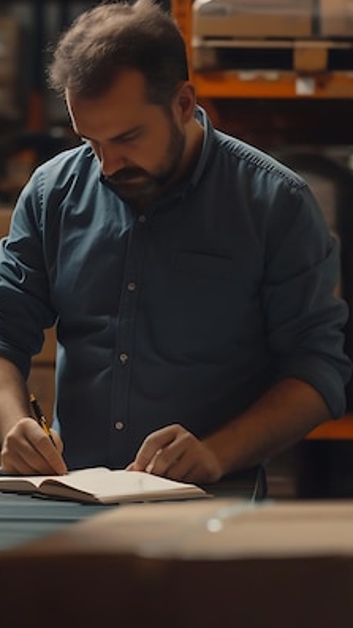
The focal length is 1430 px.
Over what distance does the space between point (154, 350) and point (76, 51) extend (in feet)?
2.51

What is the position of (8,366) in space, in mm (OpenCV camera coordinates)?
(-435, 135, 3710)

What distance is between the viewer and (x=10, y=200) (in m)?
8.55

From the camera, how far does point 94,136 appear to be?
345 centimetres

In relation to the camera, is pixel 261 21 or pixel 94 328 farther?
pixel 261 21

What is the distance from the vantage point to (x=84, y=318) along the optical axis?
3639mm

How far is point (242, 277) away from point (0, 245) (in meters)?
0.73

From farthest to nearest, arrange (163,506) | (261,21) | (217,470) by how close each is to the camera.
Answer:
(261,21) → (217,470) → (163,506)

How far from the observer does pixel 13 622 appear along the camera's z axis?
1640mm

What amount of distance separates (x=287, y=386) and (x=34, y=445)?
0.70 metres

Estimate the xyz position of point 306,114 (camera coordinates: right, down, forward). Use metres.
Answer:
(0.46, -0.70, 5.03)

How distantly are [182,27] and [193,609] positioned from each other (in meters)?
3.27

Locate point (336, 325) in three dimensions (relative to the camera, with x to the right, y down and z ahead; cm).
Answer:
(40, 3, 362)

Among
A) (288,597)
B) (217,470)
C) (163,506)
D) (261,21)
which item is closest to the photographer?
(288,597)

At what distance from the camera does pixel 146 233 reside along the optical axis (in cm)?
360

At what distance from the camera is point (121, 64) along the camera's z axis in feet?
11.3

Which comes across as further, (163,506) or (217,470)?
(217,470)

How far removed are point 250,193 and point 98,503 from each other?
1.10 metres

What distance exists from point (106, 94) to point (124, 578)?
2.01 meters

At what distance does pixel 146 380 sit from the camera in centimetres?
358

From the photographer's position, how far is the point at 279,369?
3.66 m

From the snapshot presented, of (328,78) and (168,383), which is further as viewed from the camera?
(328,78)

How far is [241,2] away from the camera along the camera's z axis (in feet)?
14.1
